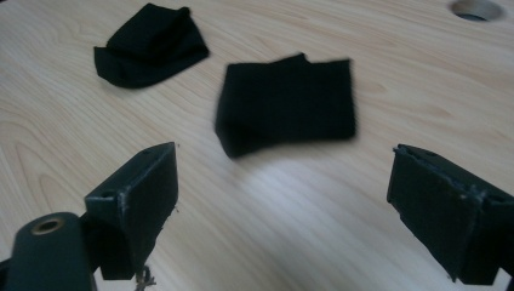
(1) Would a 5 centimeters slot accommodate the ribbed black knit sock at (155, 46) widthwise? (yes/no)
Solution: No
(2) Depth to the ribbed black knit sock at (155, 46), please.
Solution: About 243 millimeters
